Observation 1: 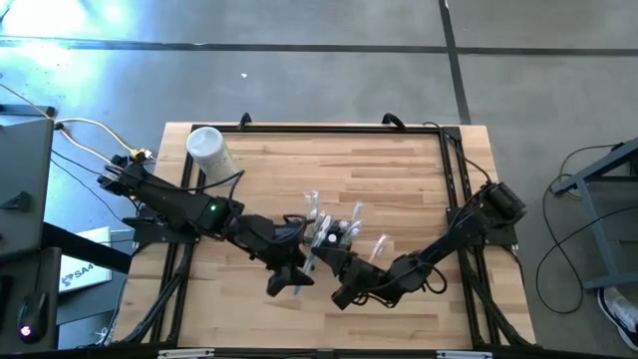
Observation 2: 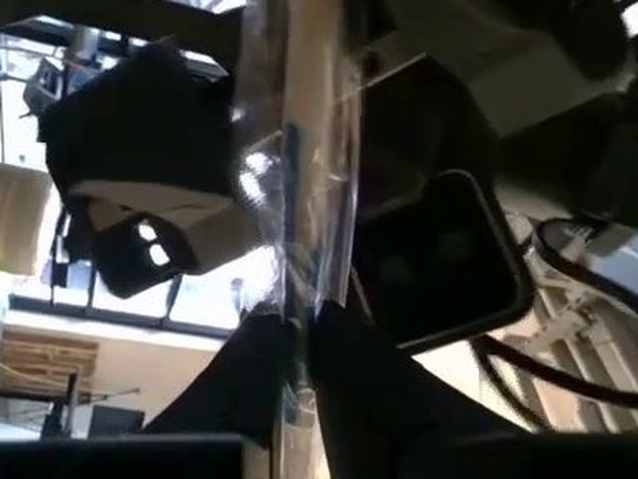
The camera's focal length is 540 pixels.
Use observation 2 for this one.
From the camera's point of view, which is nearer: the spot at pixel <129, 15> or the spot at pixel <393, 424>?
The spot at pixel <393, 424>.

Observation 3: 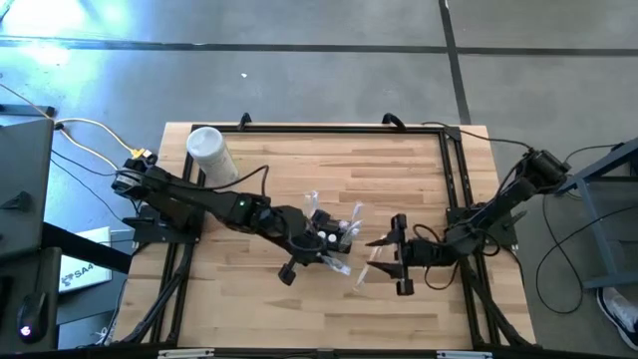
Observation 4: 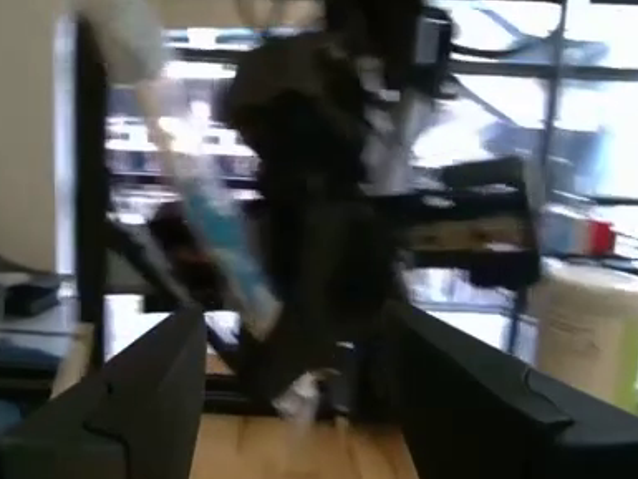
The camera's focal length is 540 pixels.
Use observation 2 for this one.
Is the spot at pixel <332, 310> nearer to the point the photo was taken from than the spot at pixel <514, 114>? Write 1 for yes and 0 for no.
1

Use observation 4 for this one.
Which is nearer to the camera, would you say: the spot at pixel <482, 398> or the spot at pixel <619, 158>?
The spot at pixel <482, 398>.

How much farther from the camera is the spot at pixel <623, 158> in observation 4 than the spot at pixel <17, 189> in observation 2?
3.377 m.

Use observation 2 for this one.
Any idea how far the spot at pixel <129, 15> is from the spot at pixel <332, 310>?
0.429 m.

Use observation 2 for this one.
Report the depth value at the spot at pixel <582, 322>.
2.307 m.

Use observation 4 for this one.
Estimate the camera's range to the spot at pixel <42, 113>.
3.198 m.

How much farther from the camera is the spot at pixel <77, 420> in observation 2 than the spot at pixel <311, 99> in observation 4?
3.112 m.

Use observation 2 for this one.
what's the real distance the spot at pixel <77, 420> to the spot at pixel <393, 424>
3.801 m.

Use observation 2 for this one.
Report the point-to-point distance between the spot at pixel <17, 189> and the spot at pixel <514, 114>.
0.464 m.

